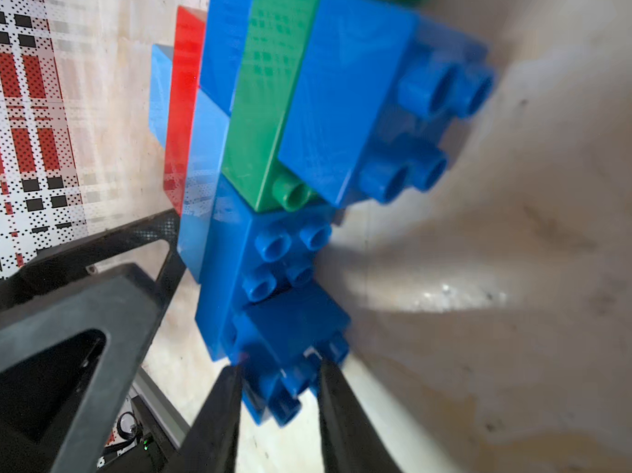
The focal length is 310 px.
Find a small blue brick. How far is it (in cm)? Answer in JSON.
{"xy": [262, 248], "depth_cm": 8.2}
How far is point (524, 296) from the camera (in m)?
0.065
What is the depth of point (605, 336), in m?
0.057
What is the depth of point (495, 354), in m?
0.072
